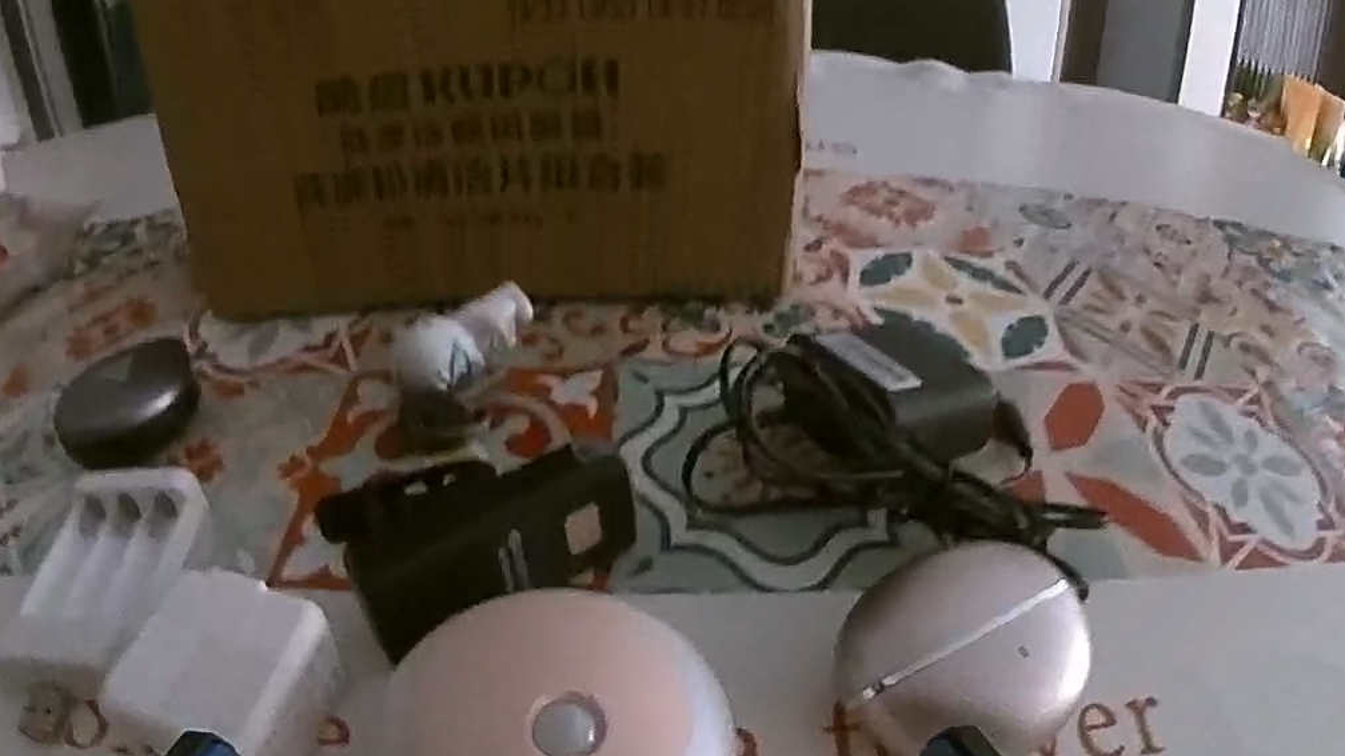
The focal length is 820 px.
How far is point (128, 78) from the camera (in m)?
1.47
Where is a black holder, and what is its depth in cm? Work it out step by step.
Position in the image: (489, 550)
Edges: (350, 585), (623, 463)
Span in the image = √((623 − 350)² + (585 − 463)²) = 299 px
True span ≈ 7.0 cm
Depth = focal length × true span / span in the image = 820 × 7.0 / 299 = 19.2 cm
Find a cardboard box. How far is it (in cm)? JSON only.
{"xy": [475, 108], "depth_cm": 24.4}
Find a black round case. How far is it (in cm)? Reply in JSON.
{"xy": [127, 399], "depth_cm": 24.1}
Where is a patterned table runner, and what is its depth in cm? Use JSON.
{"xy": [1168, 372], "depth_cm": 26.3}
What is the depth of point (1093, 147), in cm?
46.1
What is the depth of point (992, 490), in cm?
18.7
